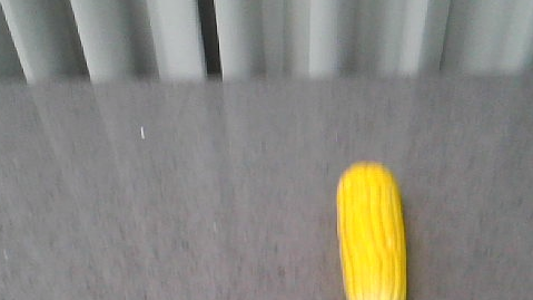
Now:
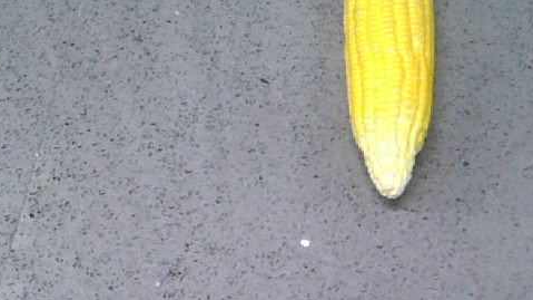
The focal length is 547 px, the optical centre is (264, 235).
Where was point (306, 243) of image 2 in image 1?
out of view
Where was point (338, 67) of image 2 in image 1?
[336, 261]
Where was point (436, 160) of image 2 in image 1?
out of view
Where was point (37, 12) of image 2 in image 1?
[112, 231]
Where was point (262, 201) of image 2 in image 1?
out of view
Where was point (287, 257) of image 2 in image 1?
out of view
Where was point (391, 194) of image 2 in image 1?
out of view
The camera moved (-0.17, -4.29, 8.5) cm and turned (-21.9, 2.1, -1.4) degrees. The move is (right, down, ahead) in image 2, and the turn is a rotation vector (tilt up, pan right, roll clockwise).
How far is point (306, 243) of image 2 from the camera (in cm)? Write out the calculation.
In image 1: out of view, so can't triangulate
Depth by eye ≈ 28.2 cm
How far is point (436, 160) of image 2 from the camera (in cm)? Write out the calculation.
In image 1: out of view, so can't triangulate
Depth by eye ≈ 30.7 cm
